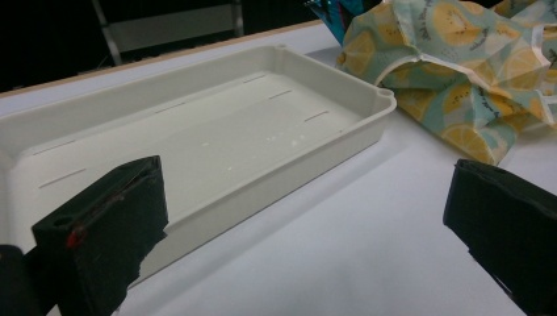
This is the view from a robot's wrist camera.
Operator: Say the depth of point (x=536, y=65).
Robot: approximately 0.253 m
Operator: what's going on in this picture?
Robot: a gripper's two dark fingers are open over a white surface, with an off-white plastic tray on the left and a crumpled lemon-print material at the upper right.
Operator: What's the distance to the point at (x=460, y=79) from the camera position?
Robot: approximately 0.257 m
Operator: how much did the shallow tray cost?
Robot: i can't tell the tray's price from a photo.
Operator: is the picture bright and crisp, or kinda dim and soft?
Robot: kinda dim and a bit soft
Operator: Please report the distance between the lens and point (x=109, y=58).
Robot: approximately 1.521 m
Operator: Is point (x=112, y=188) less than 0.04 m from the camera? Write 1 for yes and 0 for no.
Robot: 0
